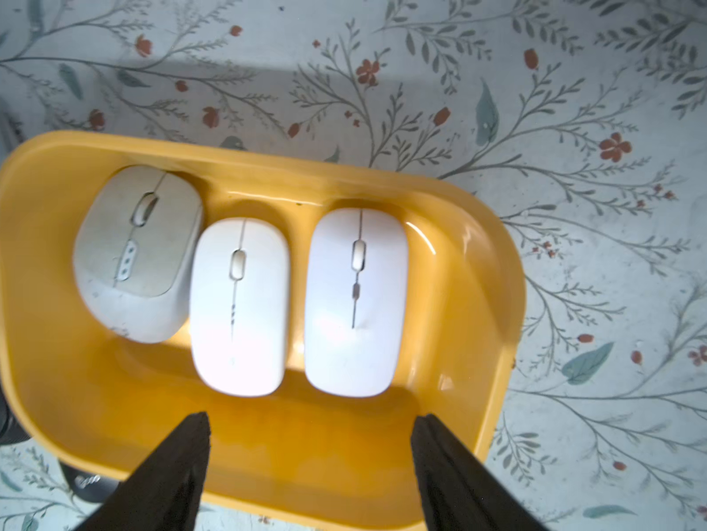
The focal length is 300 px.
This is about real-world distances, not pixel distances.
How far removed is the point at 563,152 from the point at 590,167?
0.017m

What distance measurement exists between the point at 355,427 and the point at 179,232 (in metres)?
0.166

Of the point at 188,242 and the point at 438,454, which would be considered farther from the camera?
the point at 188,242

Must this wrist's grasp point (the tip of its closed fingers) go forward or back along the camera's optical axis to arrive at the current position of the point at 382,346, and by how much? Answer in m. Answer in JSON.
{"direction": "forward", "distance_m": 0.080}

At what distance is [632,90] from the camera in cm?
17.8

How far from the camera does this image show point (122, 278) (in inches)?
5.88

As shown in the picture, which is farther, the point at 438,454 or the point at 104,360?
the point at 104,360

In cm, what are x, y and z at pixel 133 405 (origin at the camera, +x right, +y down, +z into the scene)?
(-14.6, 8.6, 18.0)

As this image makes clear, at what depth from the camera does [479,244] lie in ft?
0.431

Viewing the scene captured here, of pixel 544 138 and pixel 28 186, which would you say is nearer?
pixel 28 186

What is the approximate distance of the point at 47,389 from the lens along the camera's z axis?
0.487ft

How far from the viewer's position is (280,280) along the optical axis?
0.170 meters

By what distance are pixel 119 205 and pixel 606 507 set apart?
36.2 centimetres

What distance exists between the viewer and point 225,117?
0.175 metres

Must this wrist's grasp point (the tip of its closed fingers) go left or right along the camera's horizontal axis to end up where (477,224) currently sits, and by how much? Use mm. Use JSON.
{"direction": "right", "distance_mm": 60}

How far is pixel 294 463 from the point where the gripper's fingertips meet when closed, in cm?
10.4

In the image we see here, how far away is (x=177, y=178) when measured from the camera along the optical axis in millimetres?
162

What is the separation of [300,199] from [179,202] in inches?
2.79

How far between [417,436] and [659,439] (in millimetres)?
215

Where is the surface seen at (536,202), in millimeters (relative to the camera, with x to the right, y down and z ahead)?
(105, -35, 189)

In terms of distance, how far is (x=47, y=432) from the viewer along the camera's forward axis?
5.67 inches

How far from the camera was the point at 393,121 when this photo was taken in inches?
7.03

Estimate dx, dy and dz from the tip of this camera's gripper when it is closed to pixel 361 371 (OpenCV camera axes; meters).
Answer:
(0.016, 0.009, 0.083)

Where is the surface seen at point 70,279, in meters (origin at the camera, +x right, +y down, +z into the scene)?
(-0.167, 0.008, 0.154)

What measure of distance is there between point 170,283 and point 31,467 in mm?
245

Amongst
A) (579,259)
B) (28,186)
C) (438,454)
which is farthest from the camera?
(579,259)

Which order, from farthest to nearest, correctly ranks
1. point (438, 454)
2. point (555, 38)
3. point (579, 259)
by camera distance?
point (579, 259)
point (555, 38)
point (438, 454)
